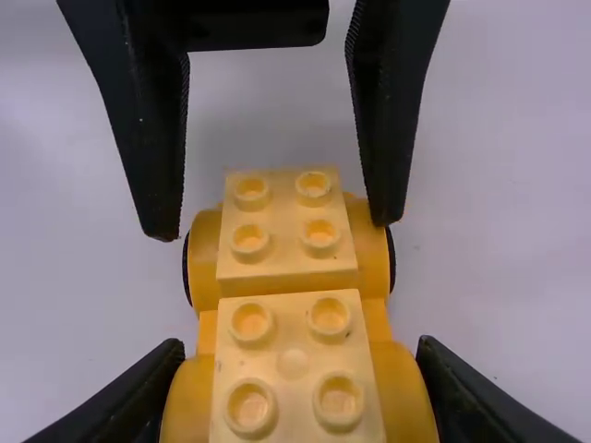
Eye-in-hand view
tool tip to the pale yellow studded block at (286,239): 3.3 cm
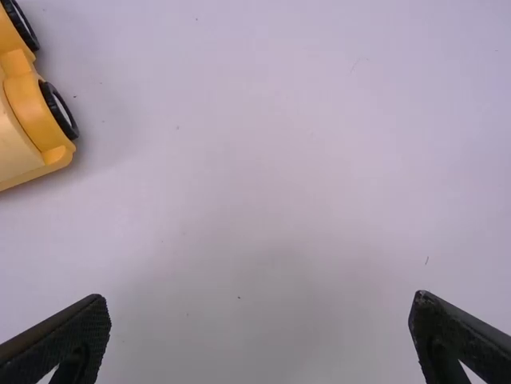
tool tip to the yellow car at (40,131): 11.5 cm
